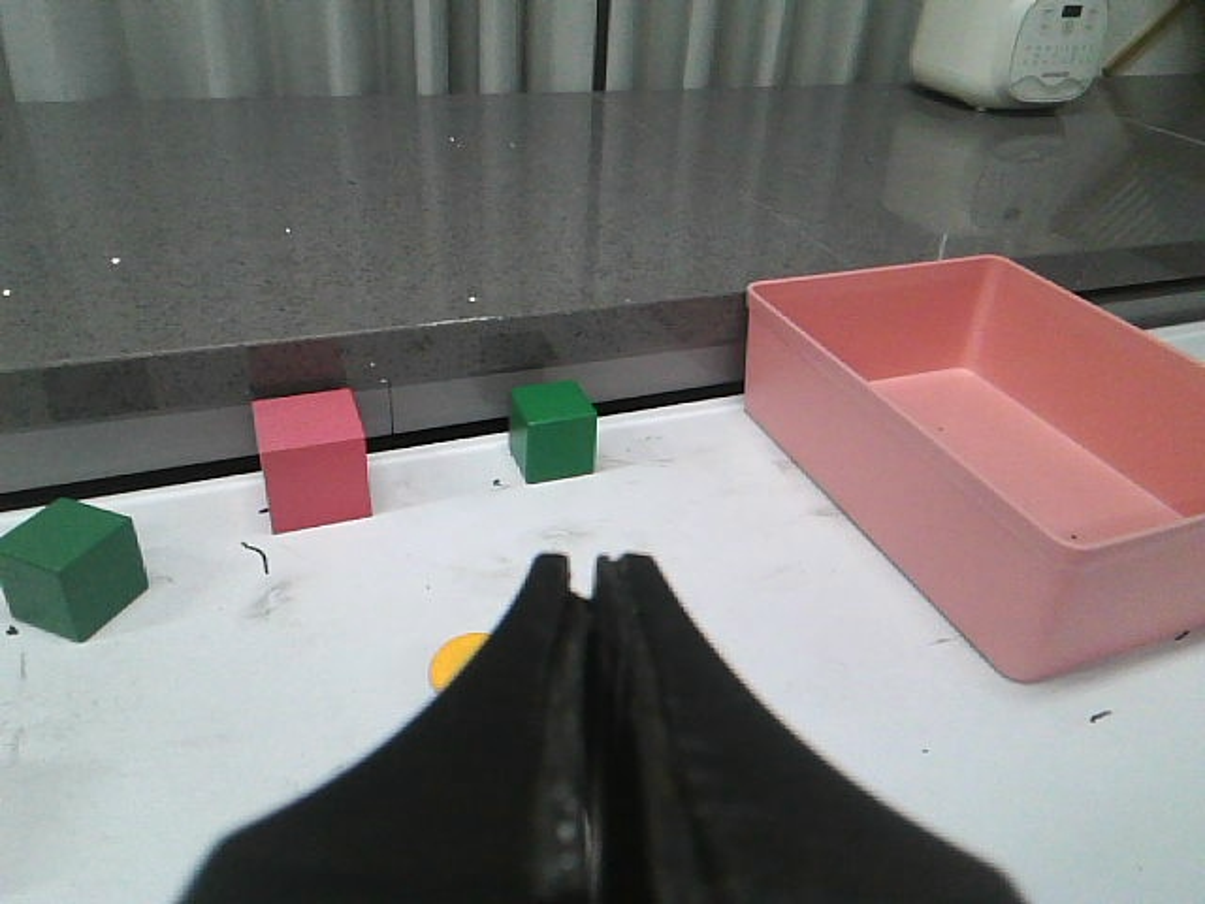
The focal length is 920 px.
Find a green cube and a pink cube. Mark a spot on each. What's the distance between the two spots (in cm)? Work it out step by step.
Green cube: at (72, 569), depth: about 46.0 cm
Pink cube: at (307, 434), depth: about 54.3 cm
Offset across the image: about 11.0 cm
Depth offset = 54.3 - 46.0 = 8.3 cm
Straight-line distance = sqrt(offset across the image^2 + depth offset^2) = sqrt(11.0^2 + 8.3^2) = 13.8 cm
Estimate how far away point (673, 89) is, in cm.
123.3
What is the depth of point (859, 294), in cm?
70.6
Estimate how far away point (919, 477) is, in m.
0.523
